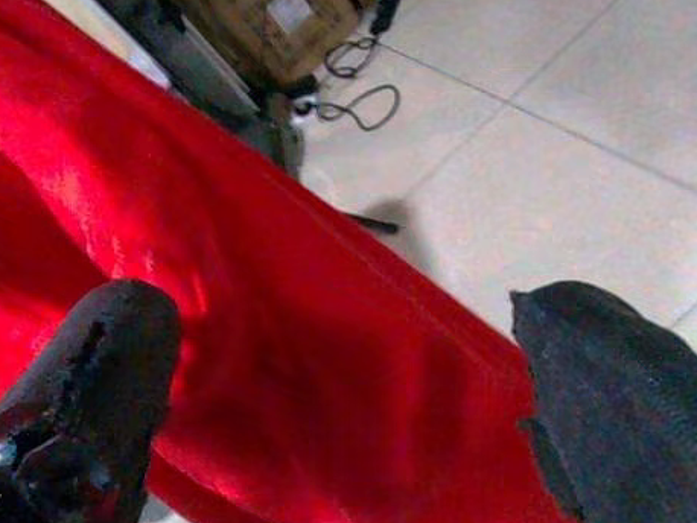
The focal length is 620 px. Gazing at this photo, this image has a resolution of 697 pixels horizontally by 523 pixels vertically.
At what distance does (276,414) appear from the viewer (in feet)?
0.42

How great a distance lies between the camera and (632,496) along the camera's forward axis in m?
0.07

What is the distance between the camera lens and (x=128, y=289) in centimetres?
8.9

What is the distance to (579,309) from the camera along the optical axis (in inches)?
3.62

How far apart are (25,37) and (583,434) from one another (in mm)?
113

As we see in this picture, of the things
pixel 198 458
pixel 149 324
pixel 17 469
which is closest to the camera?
pixel 17 469

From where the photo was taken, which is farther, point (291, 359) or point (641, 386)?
point (291, 359)

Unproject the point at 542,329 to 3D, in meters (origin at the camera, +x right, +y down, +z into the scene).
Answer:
(0.029, 0.010, 0.094)

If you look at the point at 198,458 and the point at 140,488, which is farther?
the point at 198,458

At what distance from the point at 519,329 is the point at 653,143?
969mm

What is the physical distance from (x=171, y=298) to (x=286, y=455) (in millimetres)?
50

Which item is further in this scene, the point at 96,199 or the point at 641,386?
the point at 96,199

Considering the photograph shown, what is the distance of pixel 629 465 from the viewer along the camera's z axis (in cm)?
7.3

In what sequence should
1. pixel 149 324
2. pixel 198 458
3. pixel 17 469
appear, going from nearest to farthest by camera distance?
pixel 17 469 → pixel 149 324 → pixel 198 458

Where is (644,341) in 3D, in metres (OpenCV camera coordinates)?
(0.036, 0.010, 0.076)

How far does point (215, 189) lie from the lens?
11.8 cm

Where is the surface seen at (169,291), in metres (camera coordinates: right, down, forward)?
(-0.032, 0.005, 0.106)

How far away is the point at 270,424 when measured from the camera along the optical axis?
12.6cm

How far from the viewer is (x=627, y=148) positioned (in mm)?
967

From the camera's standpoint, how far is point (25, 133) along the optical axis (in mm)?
109

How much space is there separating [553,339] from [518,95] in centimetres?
113.2

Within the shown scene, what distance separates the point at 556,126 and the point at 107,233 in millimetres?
1046
